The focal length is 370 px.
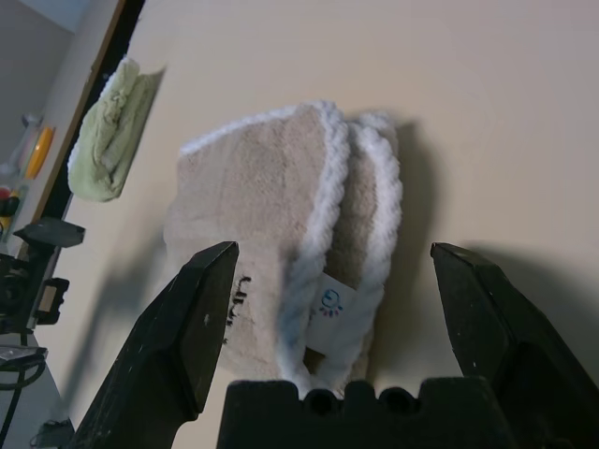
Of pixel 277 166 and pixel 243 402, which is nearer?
pixel 243 402

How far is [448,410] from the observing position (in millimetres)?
61

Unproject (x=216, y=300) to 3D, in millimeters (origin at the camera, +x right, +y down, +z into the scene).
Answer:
(-22, 22, 103)

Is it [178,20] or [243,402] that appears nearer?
[243,402]

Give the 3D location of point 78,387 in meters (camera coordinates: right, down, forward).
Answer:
(-0.199, 0.153, 0.335)

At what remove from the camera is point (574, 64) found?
0.122 m

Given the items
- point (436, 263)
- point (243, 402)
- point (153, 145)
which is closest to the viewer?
point (243, 402)

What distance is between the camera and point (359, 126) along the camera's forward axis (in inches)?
5.89

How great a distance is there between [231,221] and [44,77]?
7.945 ft

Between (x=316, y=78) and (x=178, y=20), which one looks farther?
(x=178, y=20)

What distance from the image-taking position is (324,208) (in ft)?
0.450

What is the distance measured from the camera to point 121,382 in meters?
0.068

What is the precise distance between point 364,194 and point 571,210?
0.212 ft

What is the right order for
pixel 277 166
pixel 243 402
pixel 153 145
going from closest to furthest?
1. pixel 243 402
2. pixel 277 166
3. pixel 153 145

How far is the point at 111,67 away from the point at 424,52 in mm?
1047

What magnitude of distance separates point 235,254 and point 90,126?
0.455 meters

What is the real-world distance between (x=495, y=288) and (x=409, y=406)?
0.136 ft

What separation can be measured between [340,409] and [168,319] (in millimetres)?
42

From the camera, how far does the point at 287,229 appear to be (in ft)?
0.476

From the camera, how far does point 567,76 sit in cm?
12.2

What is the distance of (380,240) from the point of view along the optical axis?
0.135m

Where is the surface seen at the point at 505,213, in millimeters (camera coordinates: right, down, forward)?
(70, -2, 122)

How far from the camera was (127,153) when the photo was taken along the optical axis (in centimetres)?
44.6
